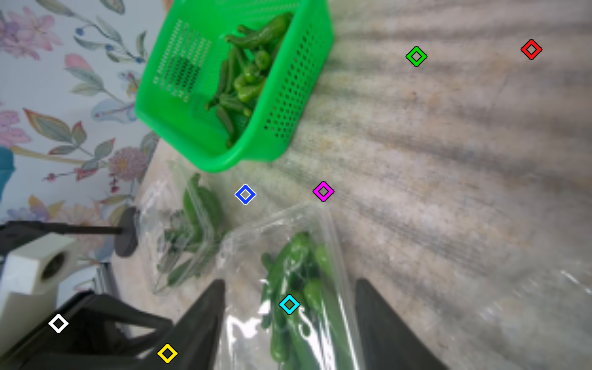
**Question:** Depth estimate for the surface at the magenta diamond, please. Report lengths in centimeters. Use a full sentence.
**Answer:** The camera is separated from the surface at the magenta diamond by 23.9 cm.

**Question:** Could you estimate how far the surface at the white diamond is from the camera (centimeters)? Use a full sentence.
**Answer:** Looking through the camera, the surface at the white diamond is about 17.4 cm away.

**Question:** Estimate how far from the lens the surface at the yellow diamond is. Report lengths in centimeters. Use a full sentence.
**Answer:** The z-distance from the camera to the surface at the yellow diamond is 5.9 cm.

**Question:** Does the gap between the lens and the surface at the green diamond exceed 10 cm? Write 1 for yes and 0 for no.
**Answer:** 1

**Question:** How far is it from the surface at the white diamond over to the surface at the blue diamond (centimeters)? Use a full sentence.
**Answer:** The surface at the blue diamond lies at a distance from the surface at the white diamond of about 20.9 cm.

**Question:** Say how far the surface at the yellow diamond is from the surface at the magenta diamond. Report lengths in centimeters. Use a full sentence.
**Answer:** Measured point to point, the surface at the yellow diamond and the surface at the magenta diamond are 19.7 cm apart.

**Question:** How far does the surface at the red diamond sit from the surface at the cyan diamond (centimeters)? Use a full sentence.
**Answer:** The estimated distance from the surface at the red diamond to the surface at the cyan diamond is 27.5 cm.

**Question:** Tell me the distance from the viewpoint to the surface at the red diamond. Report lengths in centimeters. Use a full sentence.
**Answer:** From the look of it, the surface at the red diamond is 16.3 cm from the camera.

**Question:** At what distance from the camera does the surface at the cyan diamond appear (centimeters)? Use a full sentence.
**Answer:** The surface at the cyan diamond has a depth from the camera of 17.8 cm.

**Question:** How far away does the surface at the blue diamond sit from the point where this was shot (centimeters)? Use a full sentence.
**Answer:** Along the camera's viewing axis, the surface at the blue diamond is 31.1 cm out.

